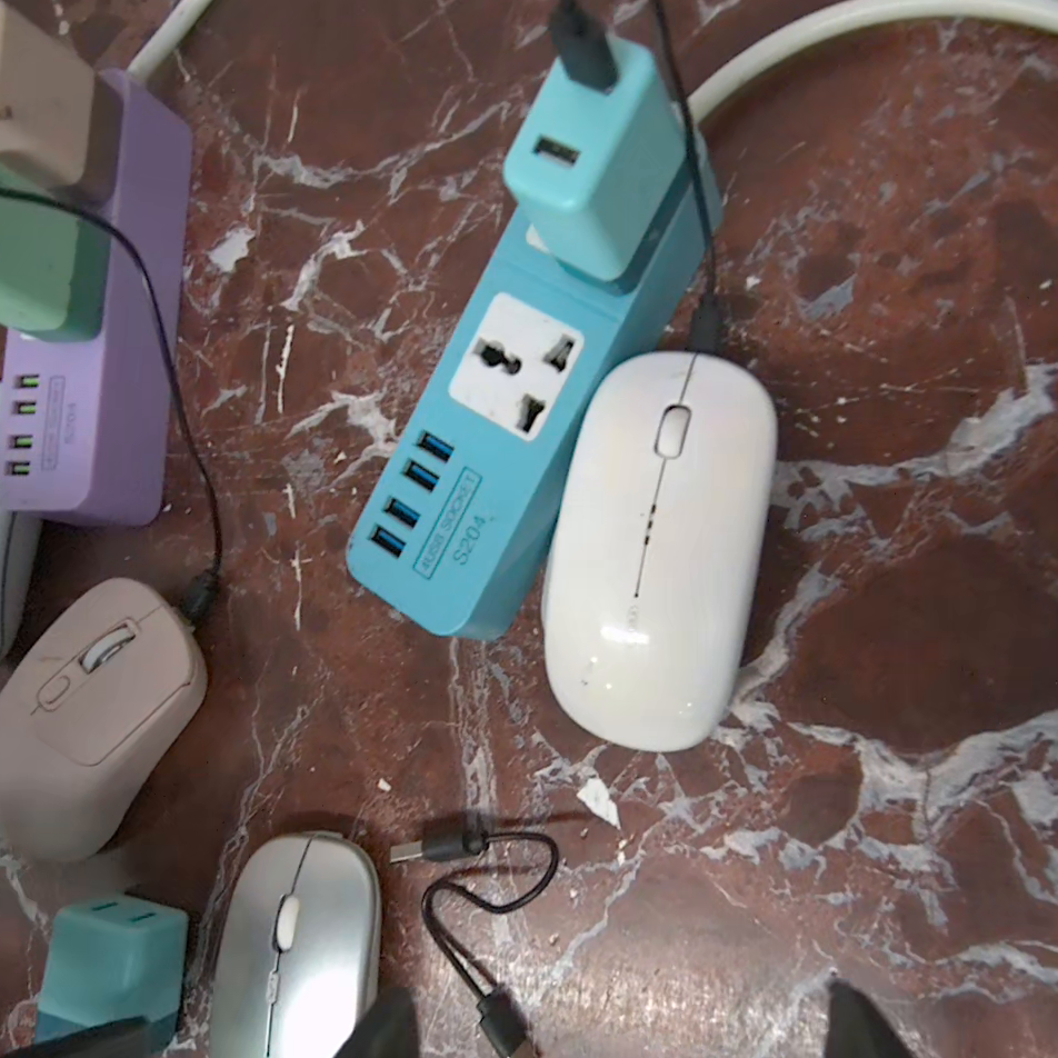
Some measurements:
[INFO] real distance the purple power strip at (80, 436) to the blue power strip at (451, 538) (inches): 6
